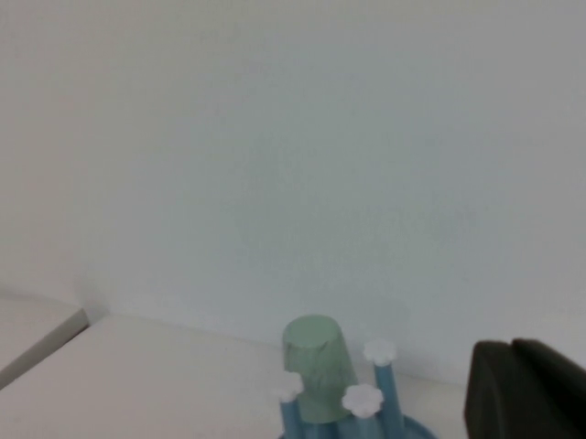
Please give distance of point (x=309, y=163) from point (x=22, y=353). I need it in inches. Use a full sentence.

A straight line from point (x=309, y=163) to point (x=22, y=353) would be 22.0 in long.

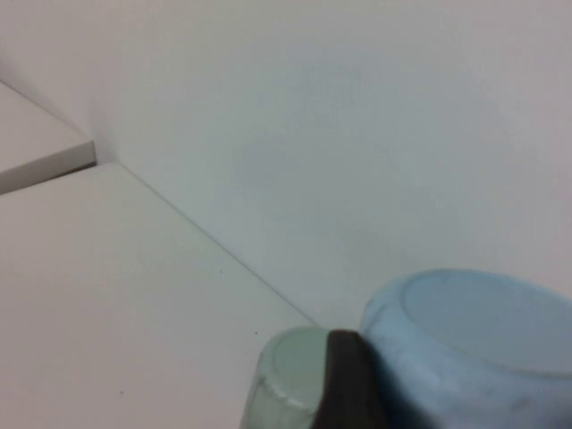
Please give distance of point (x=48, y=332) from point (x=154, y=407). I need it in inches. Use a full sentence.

A straight line from point (x=48, y=332) to point (x=154, y=407) would be 5.1 in long.

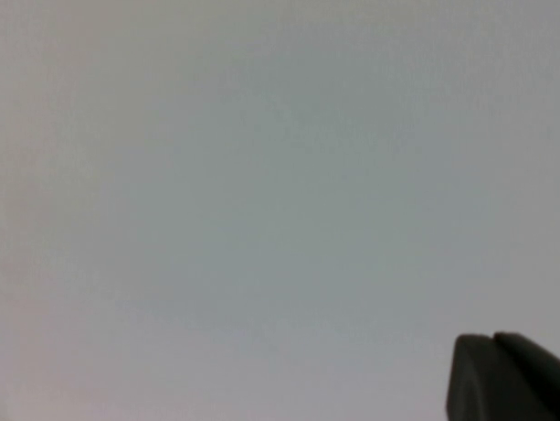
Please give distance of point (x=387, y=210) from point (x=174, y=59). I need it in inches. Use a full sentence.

A straight line from point (x=387, y=210) to point (x=174, y=59) would be 8.1 in long.

